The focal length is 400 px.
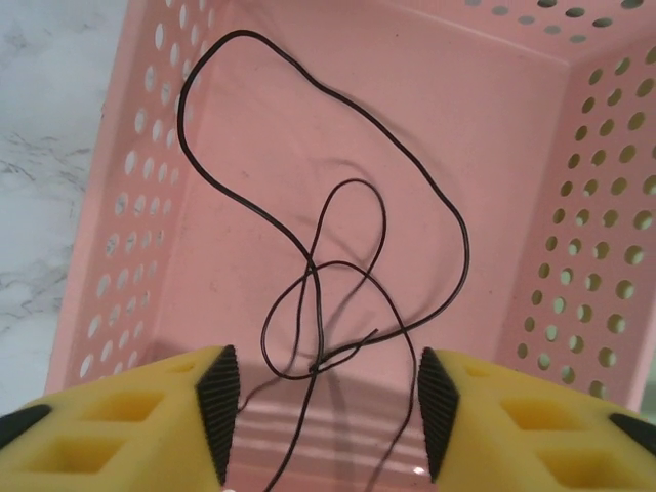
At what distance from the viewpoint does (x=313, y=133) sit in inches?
8.23

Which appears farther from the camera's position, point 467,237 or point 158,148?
point 467,237

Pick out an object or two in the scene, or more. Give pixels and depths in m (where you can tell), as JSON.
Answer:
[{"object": "pink basket", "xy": [134, 205], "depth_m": 0.150}, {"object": "loose black cable", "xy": [310, 269]}]

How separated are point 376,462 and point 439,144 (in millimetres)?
185

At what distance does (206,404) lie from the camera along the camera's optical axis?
73 millimetres

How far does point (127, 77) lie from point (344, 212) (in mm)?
121

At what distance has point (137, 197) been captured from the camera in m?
0.151

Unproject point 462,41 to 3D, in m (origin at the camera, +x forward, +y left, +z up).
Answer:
(0.209, -0.072, 0.107)

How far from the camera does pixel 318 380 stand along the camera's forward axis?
0.222 m

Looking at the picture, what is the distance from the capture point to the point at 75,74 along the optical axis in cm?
19.7

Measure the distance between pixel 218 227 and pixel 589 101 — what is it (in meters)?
0.202

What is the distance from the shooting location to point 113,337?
159 mm

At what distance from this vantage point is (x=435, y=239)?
0.729 ft

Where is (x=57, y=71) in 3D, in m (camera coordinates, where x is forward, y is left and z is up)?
(0.196, 0.133, 0.086)

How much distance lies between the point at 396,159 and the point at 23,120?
0.189 metres

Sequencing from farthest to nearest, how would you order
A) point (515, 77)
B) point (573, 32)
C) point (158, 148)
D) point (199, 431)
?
point (515, 77) → point (573, 32) → point (158, 148) → point (199, 431)

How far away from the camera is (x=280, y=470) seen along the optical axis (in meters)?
0.221

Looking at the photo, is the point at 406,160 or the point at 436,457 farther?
the point at 406,160
